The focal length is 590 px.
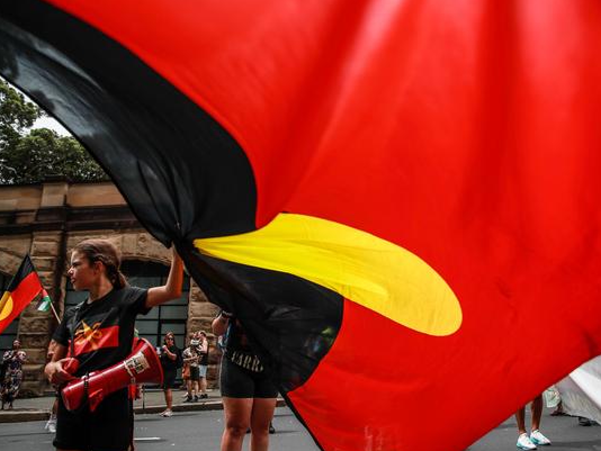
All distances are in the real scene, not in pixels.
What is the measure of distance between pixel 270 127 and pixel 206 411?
44.4 ft

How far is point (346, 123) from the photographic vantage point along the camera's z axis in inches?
60.8

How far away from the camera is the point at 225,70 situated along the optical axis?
4.82ft

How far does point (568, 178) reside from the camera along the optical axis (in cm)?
157

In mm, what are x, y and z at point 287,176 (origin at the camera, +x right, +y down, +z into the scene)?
(-35, -133, 1590)

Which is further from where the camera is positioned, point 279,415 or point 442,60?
point 279,415

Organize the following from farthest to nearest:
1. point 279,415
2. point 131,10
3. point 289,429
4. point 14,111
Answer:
point 14,111, point 279,415, point 289,429, point 131,10

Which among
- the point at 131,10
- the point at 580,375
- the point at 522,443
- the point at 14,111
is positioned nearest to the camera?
the point at 131,10

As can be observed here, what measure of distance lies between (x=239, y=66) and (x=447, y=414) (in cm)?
112

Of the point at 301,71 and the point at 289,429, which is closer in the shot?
the point at 301,71

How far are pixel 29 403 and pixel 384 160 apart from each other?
17.3m

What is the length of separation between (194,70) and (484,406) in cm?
122

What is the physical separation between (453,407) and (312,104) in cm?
94

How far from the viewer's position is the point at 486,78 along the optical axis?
157 cm

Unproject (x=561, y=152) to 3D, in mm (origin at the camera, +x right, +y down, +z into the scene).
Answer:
(692, -194, 1567)

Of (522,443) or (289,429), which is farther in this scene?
(289,429)

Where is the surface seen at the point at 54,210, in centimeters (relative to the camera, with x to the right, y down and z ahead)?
(-788, -47, 1906)

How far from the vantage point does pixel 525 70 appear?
1.56 meters

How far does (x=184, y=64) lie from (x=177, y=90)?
0.07 metres

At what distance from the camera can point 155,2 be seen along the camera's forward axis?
1409 mm

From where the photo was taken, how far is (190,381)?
52.1 feet

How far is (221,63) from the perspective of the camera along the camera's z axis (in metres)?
1.46

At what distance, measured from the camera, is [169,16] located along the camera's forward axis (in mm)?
1417
